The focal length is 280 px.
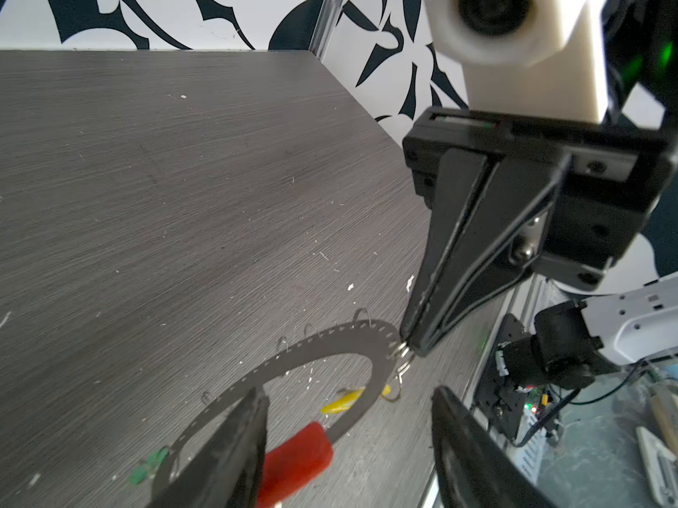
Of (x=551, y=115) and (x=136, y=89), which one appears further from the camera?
(x=136, y=89)

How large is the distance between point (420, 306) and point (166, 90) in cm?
52.6

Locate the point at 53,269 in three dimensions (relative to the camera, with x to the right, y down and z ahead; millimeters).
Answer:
(-268, 13, 277)

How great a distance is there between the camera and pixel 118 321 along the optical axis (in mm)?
277

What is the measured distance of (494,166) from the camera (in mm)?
115

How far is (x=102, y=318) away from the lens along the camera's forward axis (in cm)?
27.3

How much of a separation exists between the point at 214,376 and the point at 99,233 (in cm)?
18.7

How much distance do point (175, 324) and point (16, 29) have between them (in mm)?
445

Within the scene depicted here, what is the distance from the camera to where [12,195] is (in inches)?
11.52

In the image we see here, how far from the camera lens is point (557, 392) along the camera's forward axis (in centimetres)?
46.4

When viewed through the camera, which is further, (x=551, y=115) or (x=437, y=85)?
(x=437, y=85)

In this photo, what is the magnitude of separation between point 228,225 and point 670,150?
383mm

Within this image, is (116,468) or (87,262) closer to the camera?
(116,468)

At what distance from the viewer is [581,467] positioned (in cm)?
41.3

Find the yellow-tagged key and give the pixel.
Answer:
(342, 402)

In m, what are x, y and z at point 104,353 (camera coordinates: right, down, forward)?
(-0.208, 0.082, 0.263)

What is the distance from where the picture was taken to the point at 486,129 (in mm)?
122

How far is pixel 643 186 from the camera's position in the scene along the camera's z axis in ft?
0.326
